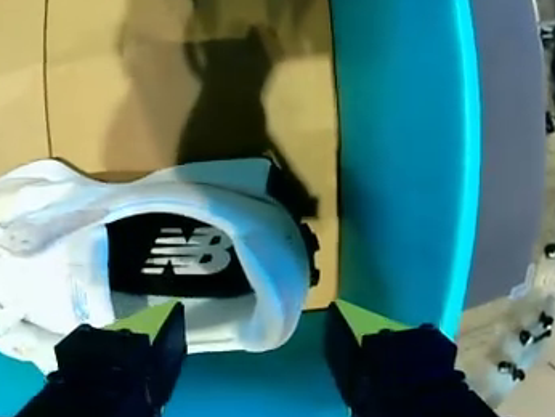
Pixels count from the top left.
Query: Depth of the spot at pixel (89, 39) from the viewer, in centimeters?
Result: 19
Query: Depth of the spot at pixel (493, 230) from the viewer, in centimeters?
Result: 28
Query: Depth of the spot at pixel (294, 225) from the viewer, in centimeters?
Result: 17
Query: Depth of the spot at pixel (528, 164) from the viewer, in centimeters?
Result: 27
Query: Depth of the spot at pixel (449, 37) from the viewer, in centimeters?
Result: 10
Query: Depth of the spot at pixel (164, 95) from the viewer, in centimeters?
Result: 21
